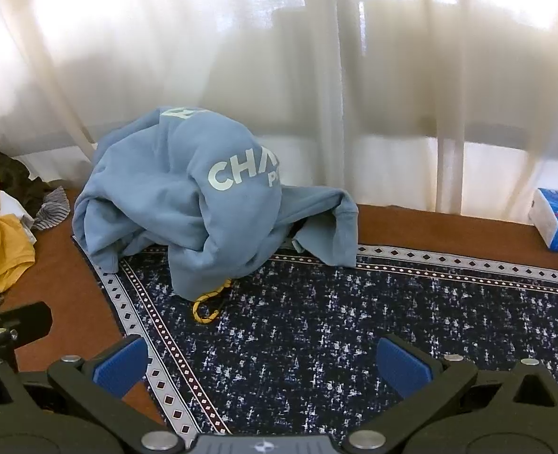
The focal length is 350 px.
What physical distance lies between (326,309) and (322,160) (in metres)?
0.239

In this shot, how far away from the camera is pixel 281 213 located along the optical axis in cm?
48.1

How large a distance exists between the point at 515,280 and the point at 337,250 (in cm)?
25.3

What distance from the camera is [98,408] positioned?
61 millimetres

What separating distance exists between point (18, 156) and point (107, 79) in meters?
0.394

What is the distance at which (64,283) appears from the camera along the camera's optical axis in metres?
0.502

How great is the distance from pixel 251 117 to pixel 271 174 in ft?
0.464

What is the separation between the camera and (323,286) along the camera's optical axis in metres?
0.441

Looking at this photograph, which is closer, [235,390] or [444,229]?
[235,390]

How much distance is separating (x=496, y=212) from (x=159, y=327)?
53.3 centimetres

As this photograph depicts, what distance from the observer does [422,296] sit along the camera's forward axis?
15.81 inches

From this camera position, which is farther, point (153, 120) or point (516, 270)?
point (153, 120)

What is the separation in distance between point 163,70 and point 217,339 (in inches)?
16.50

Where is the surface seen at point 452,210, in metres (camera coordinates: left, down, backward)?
(-0.276, -0.031, -0.513)

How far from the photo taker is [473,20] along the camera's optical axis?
338 millimetres

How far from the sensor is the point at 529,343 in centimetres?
31.8

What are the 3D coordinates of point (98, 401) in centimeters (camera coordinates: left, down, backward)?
(4.0, 3.8, -6.4)

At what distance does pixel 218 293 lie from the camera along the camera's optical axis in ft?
1.482

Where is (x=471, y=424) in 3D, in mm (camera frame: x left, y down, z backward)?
(-39, 38, -54)

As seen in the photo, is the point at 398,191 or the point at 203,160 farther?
the point at 398,191

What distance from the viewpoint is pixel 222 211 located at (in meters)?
0.392
